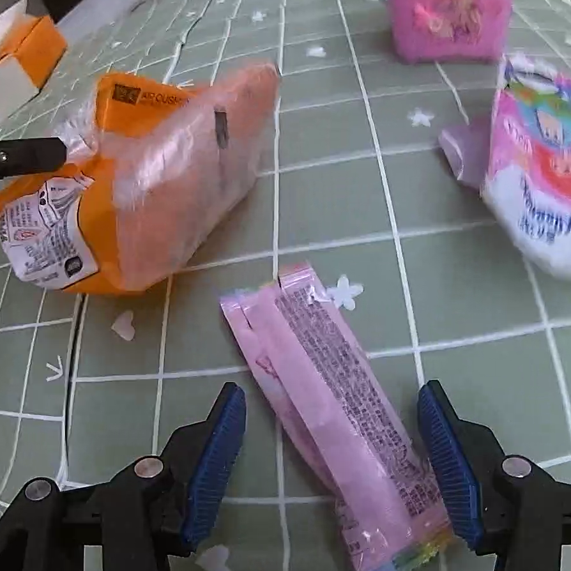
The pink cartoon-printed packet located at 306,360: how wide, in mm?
33 millimetres
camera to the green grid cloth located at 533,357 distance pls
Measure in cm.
12.6 centimetres
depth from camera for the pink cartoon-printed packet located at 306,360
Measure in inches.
5.0 inches
